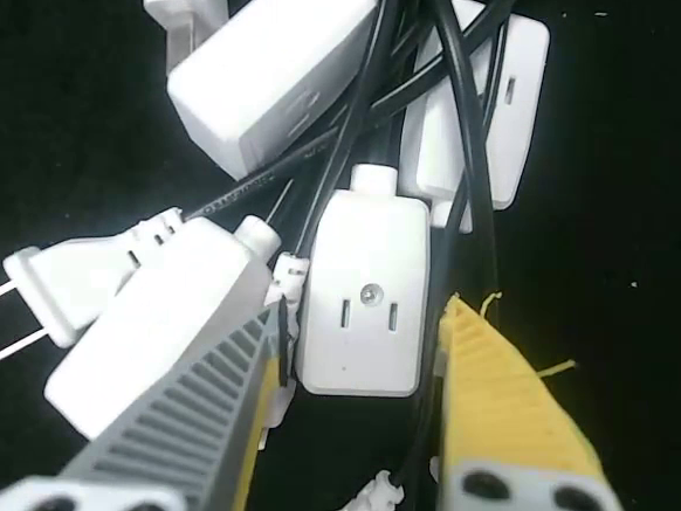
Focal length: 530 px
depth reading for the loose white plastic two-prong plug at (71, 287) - 12.1 cm.
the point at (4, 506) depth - 6.8 cm.
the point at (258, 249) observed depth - 12.5 cm.
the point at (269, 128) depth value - 11.8 cm.
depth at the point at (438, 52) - 13.2 cm.
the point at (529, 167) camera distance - 16.3 cm.
